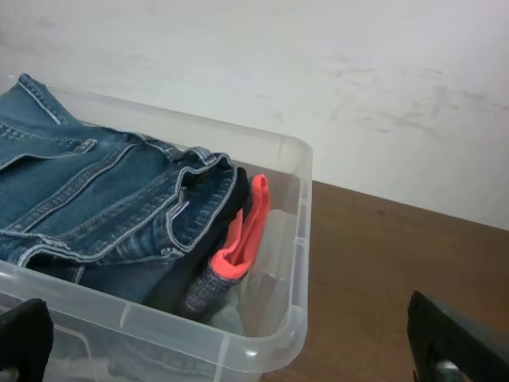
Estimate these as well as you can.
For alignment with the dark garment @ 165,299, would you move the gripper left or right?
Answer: left
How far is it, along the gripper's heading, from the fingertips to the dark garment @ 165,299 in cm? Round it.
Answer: approximately 10 centimetres
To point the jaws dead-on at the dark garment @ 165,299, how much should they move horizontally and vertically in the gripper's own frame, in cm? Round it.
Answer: 3 centimetres to the left, then 8 centimetres down
